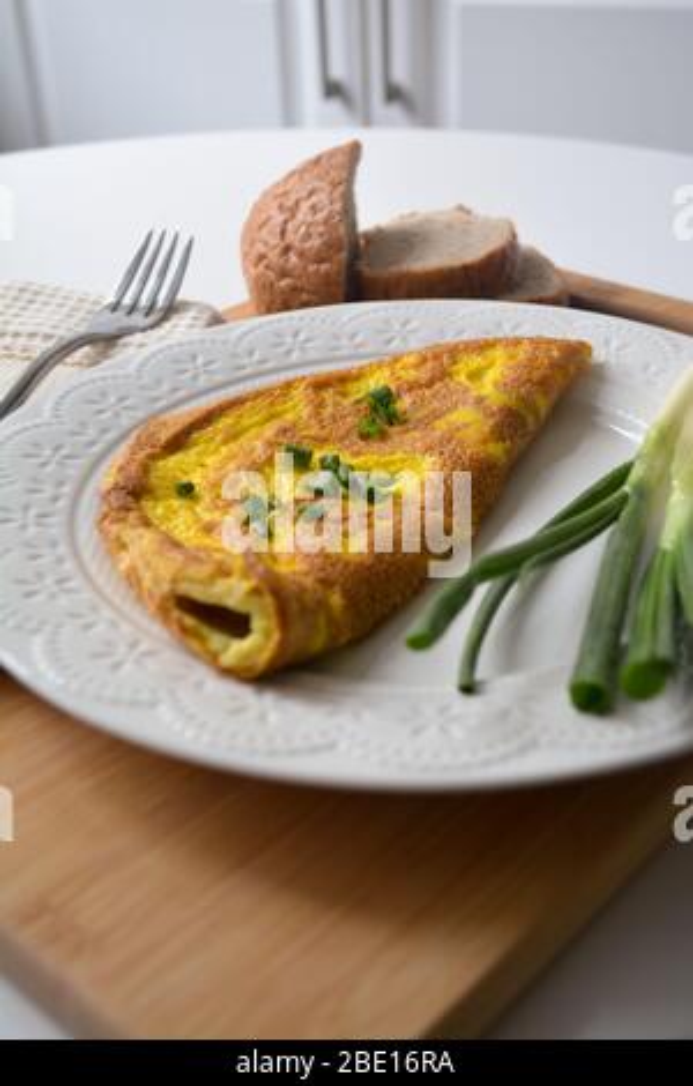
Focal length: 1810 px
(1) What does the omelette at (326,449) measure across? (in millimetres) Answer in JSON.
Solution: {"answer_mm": 96}
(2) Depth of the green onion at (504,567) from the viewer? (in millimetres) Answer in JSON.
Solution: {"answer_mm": 571}
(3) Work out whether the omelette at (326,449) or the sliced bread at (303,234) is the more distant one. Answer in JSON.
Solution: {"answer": "sliced bread"}
